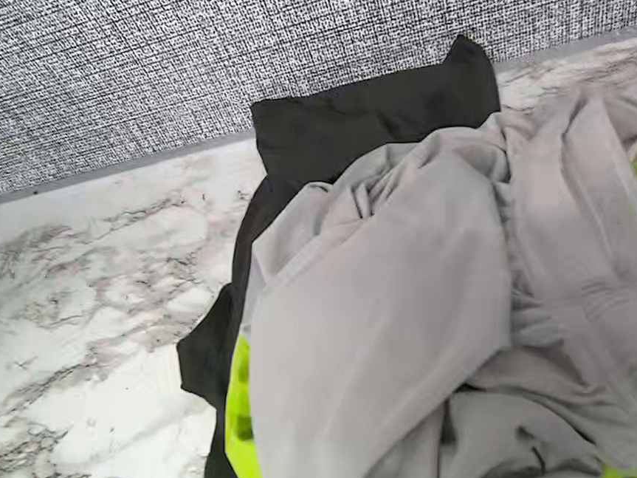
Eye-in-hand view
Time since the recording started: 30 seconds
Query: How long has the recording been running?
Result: The recording has been running for 30 seconds.
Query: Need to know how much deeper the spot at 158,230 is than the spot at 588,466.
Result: Approx. 350 millimeters
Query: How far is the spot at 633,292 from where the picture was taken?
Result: Approx. 201 millimeters
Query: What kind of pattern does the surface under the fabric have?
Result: It has a marble-like pattern with greyish-brown veins.
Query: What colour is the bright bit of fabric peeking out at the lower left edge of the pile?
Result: Neon yellow-green
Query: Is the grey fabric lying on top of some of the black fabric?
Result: Yes, the grey fabric lies over part of the black fabric.
